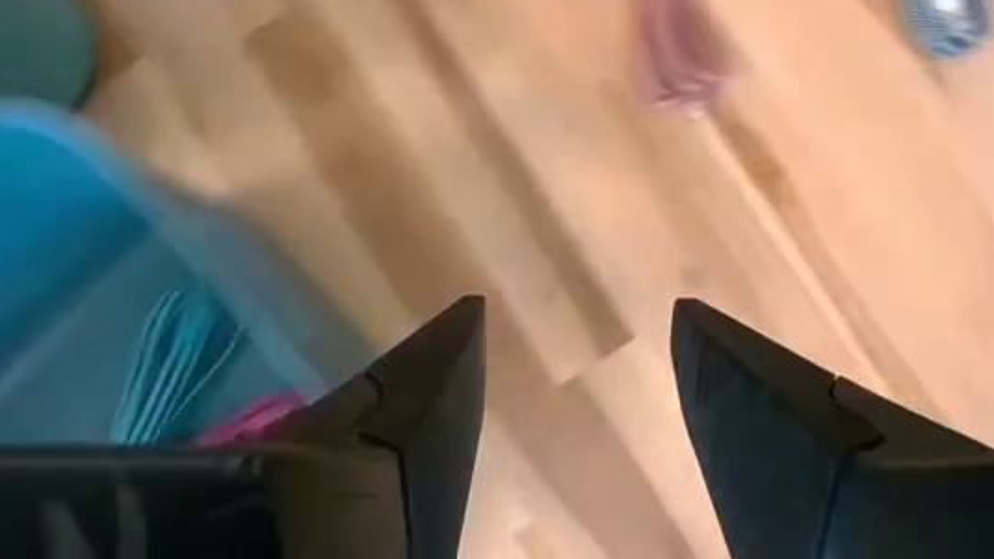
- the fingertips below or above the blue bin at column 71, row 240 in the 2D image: below
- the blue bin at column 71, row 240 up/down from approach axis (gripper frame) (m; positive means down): 0.036
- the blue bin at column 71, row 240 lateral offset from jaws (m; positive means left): 0.210
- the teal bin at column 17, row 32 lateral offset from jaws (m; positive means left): 0.267
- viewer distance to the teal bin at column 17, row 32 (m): 0.294
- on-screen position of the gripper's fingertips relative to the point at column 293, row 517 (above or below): above
